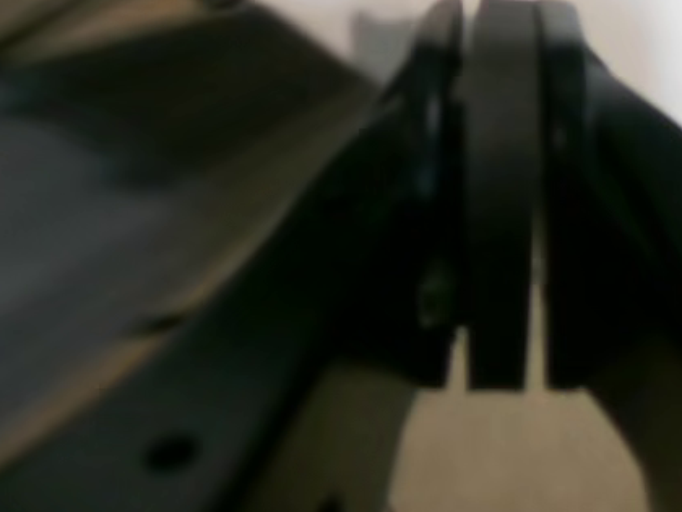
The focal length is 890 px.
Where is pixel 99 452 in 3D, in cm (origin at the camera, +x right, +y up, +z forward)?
(-1.5, -1.2, 6.3)

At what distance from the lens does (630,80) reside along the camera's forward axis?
0.14 meters

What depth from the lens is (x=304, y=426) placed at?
0.219ft

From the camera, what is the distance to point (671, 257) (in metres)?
0.07

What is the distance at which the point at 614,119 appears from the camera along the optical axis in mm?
89

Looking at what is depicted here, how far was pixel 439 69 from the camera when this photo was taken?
0.325 ft

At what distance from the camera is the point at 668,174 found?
0.266 ft

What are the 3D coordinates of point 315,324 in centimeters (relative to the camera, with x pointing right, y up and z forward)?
(-0.1, -0.5, 7.2)

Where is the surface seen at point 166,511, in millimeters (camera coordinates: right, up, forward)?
(-10, -15, 58)

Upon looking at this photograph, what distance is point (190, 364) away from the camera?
0.230 feet

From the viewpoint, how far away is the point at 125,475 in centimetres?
6.1

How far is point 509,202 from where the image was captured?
8.6 cm
